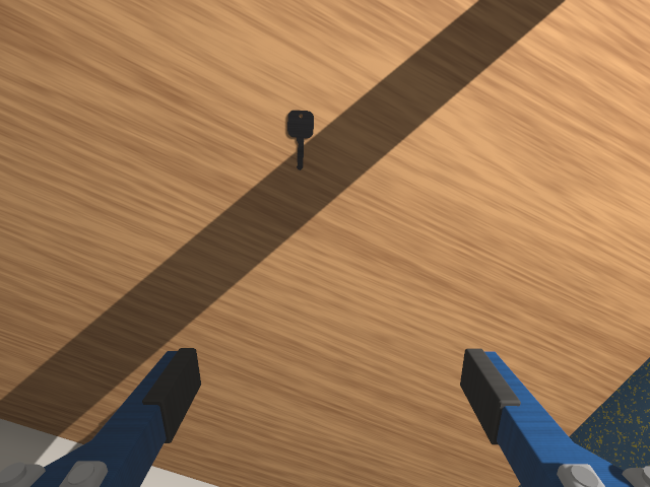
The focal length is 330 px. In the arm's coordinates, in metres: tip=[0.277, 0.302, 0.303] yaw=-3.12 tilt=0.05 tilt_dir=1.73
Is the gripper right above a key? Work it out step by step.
Key: at (300, 131)
Spot straight below the gripper: (327, 196)
Error right in the image ~ -0.028 m
Error up in the image ~ 0.071 m
Image right, in the arm's axes = (cos(yaw), sin(yaw)) = (cos(-3.12), sin(-3.12)) = (-1.000, -0.022)
Image up, in the arm's axes = (-sin(yaw), cos(yaw)) = (0.022, -1.000)
Move = error right * image right + error up * image up = -0.028 * (-1.000, -0.022) + 0.071 * (0.022, -1.000) = (0.030, -0.070) m
New position = tip + move = (0.277, 0.302) + (0.030, -0.070) = (0.307, 0.232) m
Length of the move = sqrt(0.030**2 + (-0.070)**2) = 0.076 m
Lined up (within 0.02 m)? 0.076 >= 0.02, so no
